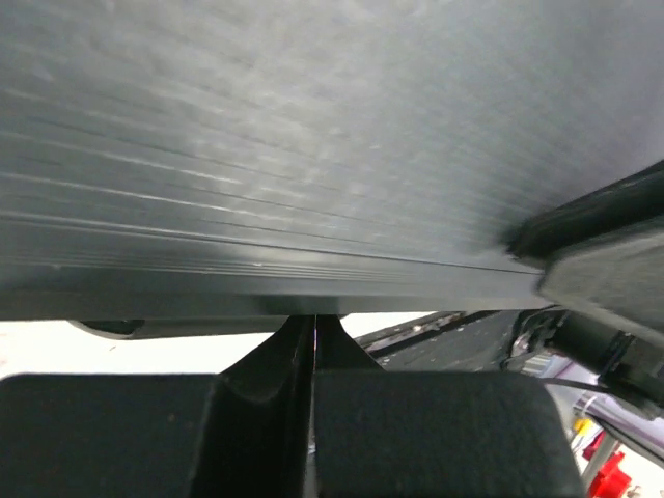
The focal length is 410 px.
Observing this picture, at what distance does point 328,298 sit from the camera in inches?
3.96

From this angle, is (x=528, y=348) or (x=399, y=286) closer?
(x=399, y=286)

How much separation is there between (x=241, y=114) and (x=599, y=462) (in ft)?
4.78

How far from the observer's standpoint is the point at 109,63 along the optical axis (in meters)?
0.05

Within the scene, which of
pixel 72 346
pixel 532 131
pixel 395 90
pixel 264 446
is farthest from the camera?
pixel 72 346

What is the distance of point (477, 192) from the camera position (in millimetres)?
107

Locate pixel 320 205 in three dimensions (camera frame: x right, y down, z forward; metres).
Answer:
(-0.003, -0.010, 0.081)

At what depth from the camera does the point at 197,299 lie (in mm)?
79

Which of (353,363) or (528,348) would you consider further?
(528,348)

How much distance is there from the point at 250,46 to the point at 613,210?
10.8 cm

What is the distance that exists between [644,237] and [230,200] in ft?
0.34

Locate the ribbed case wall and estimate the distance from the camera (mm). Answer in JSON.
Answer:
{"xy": [311, 135], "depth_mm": 71}

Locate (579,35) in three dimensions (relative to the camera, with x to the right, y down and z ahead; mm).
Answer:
(61, -55, 101)

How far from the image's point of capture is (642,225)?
104 mm

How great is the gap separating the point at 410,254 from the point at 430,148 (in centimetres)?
2.9

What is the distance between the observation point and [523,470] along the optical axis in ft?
0.10

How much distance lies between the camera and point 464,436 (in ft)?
0.10

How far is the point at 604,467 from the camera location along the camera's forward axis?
46.45 inches
